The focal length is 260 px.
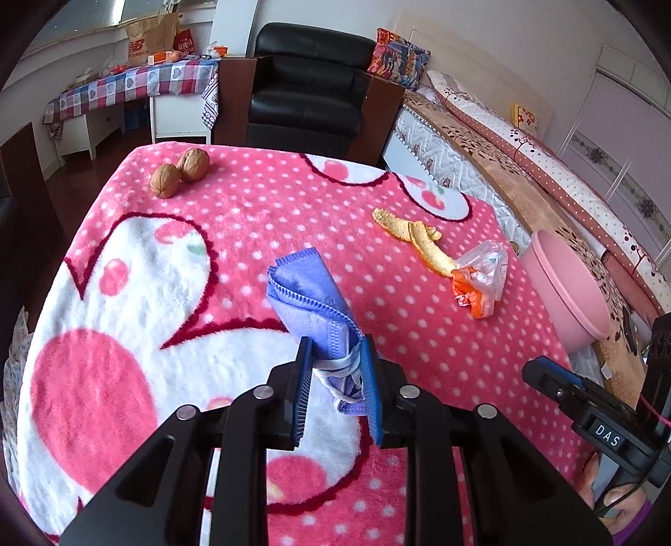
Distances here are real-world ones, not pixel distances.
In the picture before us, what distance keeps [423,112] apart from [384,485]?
1.24m

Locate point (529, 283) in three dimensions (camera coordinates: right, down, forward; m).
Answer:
(0.241, 0.009, 0.259)

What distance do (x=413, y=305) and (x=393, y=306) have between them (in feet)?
0.06

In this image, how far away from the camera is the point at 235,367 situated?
5.31 inches

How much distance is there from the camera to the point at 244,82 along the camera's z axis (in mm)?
884

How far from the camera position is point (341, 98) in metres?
1.16

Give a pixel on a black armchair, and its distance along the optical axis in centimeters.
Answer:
[310,93], 111.4 centimeters

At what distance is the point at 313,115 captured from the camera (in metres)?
1.06

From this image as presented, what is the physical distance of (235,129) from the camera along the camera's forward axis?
3.532 feet

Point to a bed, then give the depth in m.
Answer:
[520,170], 0.680 m

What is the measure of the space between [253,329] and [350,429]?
0.275ft

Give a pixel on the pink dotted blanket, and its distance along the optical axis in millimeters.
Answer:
(252, 219), 212 millimeters

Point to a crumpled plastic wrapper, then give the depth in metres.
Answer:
(482, 273), 0.189 metres

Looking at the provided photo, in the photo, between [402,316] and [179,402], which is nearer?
[179,402]

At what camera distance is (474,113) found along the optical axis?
91.9 centimetres

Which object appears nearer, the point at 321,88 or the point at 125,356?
the point at 125,356

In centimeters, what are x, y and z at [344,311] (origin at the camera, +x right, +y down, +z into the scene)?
(0.4, 1.8, 13.1)

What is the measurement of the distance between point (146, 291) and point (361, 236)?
0.612ft

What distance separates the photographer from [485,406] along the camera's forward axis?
0.07 meters

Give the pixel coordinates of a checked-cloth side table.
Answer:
(126, 88)

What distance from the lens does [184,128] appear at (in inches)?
41.34

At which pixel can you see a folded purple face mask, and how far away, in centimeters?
(308, 294), 13.8 centimeters

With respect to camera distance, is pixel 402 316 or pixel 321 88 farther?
pixel 321 88
